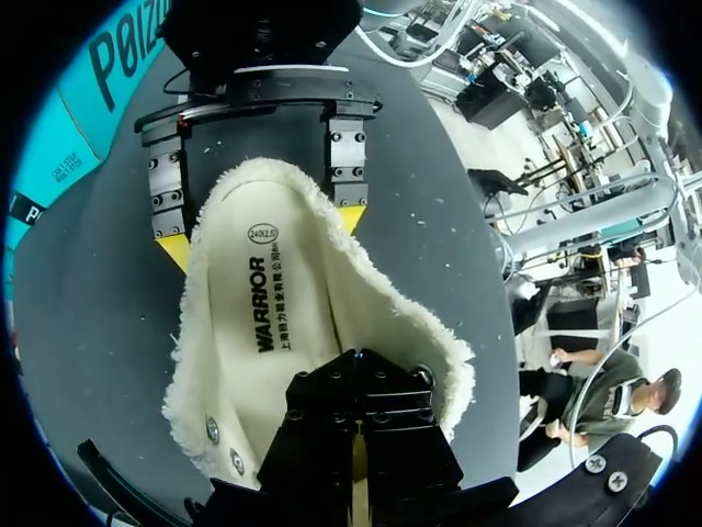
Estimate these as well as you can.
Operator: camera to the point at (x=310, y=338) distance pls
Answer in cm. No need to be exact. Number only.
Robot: 12
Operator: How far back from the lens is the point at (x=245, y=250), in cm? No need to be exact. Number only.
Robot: 11
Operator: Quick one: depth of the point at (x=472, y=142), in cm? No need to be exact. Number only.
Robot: 159
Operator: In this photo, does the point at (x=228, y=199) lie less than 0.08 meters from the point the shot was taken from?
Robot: no
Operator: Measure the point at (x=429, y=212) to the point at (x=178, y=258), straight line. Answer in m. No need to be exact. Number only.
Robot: 0.20
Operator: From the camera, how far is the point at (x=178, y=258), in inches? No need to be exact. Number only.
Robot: 4
